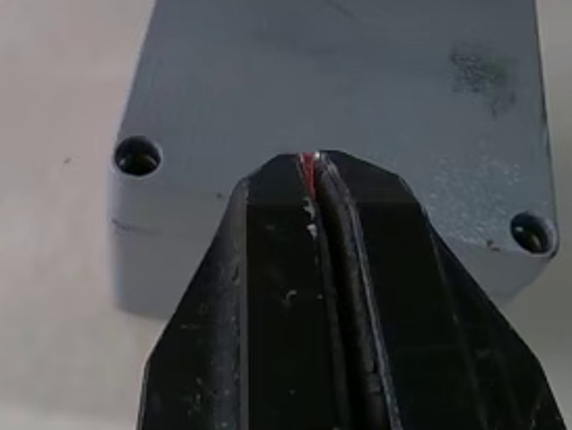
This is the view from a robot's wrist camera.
Of the lid at pixel (345, 65) and the surface at (26, 117), which is a longer way from the camera? -> the surface at (26, 117)
How far away does the surface at (84, 295) sit from the point where this was shot in centimeters? -> 18.0 cm
Estimate depth: the surface at (191, 140). Report lengths in centimeters. -> 13.2 cm
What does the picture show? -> It shows a black gripper in front of a grey box with round corner holes, on a pale surface.
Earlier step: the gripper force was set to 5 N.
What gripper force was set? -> 5 N
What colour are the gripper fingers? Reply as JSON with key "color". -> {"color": "black"}
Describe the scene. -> A black two-fingered gripper reaches in from the bottom of the view, its tips close together with a bit of red showing between them. Beyond it is a grey box with dark round holes at two of its corners and some scuffs on top. The box rests on a pale, plain surface.
depth of the surface at (46, 172)
Report lengths in centimeters. -> 19.3 cm
